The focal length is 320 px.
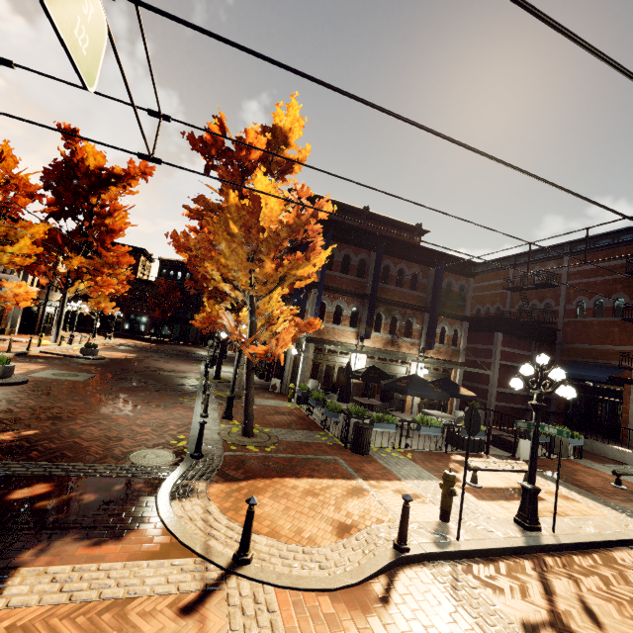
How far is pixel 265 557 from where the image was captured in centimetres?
469

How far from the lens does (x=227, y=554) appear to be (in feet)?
15.2

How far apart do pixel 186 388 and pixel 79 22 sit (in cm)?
1658

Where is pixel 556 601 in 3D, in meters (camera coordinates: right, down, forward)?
(3.64, 4.32, 4.80)

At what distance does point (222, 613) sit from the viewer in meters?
3.69

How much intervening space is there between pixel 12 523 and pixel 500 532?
331 inches

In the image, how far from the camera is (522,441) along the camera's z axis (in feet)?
40.3

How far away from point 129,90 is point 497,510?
985cm

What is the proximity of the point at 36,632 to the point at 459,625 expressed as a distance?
4.78 m

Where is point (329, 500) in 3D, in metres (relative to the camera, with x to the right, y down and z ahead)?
(0.28, 3.82, 6.55)

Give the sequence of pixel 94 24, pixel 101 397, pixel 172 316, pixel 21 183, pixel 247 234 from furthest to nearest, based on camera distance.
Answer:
pixel 172 316, pixel 21 183, pixel 101 397, pixel 247 234, pixel 94 24

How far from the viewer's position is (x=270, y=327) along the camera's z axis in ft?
33.6

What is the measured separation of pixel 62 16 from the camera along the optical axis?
1549mm

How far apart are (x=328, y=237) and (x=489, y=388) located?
1322 centimetres

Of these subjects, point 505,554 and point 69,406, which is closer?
point 505,554

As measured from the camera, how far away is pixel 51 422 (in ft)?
28.7

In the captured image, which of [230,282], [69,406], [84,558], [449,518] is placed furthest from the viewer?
[230,282]

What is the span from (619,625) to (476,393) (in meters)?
16.7

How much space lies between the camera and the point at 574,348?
1980cm

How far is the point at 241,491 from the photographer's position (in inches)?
258

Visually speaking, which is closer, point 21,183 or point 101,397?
point 101,397

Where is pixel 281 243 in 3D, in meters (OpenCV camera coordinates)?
(-1.06, -2.19, 9.52)
